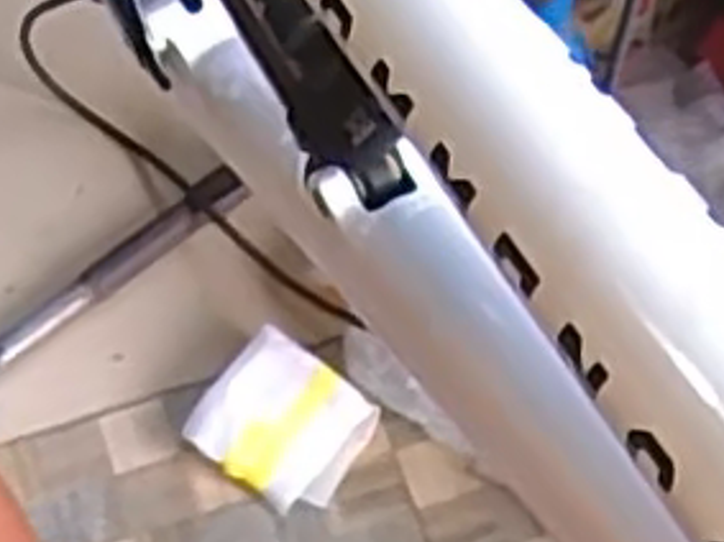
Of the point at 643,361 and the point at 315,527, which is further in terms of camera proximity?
the point at 315,527

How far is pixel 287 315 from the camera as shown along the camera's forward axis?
5.072 ft

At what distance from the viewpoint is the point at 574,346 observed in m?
0.352

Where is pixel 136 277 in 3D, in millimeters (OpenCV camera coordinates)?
(-233, 7, 1567)

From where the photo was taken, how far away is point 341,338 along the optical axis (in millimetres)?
1518

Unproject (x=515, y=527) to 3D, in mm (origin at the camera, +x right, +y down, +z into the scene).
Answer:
(146, 244, 1454)

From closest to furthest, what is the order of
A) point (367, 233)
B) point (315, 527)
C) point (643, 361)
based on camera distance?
point (643, 361) < point (367, 233) < point (315, 527)

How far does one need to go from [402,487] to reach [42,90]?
589mm

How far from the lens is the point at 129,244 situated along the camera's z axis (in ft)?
5.116

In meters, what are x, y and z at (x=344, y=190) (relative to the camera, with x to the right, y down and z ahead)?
(-0.007, -0.030, 0.561)

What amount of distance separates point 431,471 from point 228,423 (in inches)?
8.04

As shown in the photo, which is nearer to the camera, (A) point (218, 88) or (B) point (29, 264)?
(A) point (218, 88)

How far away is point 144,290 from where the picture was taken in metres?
1.592

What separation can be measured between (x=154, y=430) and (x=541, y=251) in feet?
3.931

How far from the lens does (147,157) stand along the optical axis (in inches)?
64.75

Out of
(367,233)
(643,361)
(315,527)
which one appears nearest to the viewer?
(643,361)

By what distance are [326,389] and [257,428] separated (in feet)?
0.269

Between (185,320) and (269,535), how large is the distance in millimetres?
242

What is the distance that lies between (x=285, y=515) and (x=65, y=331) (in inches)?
11.58

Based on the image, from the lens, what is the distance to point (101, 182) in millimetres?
1624

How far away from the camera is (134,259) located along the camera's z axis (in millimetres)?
1545

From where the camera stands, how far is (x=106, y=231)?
1.588 metres

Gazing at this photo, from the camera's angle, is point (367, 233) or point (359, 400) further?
point (359, 400)
